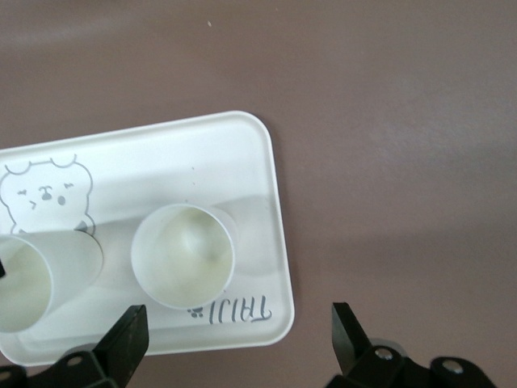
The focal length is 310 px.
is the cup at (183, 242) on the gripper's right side no
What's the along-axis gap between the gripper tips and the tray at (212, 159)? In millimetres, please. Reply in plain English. The along-axis distance from the fingertips to the tray at (212, 159) works out to 146 mm.
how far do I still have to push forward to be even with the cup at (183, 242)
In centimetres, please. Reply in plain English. Moving straight along its axis, the tool tip reaches the level of the cup at (183, 242) after 14.3 cm.
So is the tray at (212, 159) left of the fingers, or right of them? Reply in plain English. Relative to the end effector, the tray at (212, 159) falls on the left.
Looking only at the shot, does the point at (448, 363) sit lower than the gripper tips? Yes.
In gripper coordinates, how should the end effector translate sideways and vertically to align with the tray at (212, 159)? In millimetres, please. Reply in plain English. The alignment correction needed for the tray at (212, 159) in the end effector's frame is 33 mm to the left and 78 mm up.
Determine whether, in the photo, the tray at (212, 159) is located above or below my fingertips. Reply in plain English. The tray at (212, 159) appears above the fingertips in the photo.
